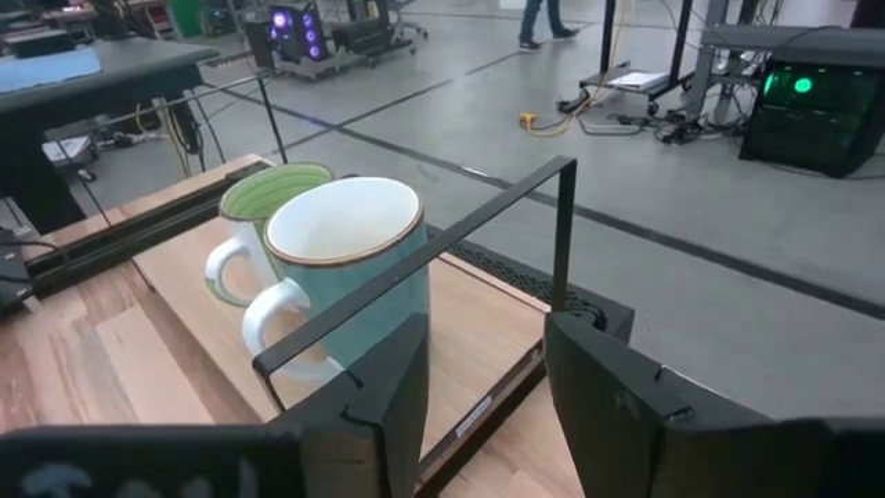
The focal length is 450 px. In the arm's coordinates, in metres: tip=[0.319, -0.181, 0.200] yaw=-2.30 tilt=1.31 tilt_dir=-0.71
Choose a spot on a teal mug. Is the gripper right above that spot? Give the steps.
Teal mug: at (349, 227)
Spot straight below the gripper: below the image
Offset right in the image ≈ -0.075 m
Offset up in the image ≈ 0.157 m
Image right, in the arm's axes = (cos(yaw), sin(yaw)) = (cos(-2.30), sin(-2.30)) = (-0.666, -0.746)
Image up, in the arm's axes = (-sin(yaw), cos(yaw)) = (0.746, -0.666)
Move = offset right × image right + offset up × image up = -0.075 × (-0.666, -0.746) + 0.157 × (0.746, -0.666) = (0.167, -0.049) m
New position = tip + move = (0.319, -0.181) + (0.167, -0.049) = (0.486, -0.230) m
Distance to move = √(0.167² + (-0.049)²) = 0.174 m
Lined up (within 0.02 m)? 0.174 ≥ 0.02, so no
